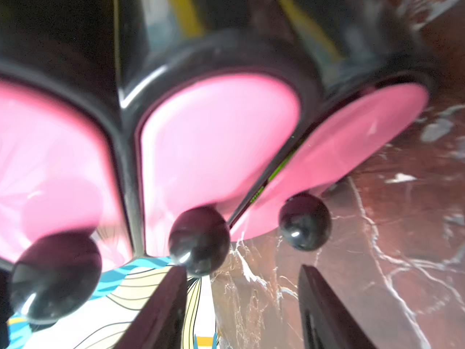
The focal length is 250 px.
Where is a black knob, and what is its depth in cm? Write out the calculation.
Location: (199, 235)
Edge pixels: (169, 246), (229, 237)
Apparent size = √((229 − 169)² + (246 − 237)²) = 61 px
Real size ≈ 2.8 cm
Distance from the camera = focal length × real size / apparent size = 250 × 2.8 / 61 = 11.5 cm
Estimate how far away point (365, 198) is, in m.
0.14
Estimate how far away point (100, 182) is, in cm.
8.0
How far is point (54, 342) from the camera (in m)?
0.45
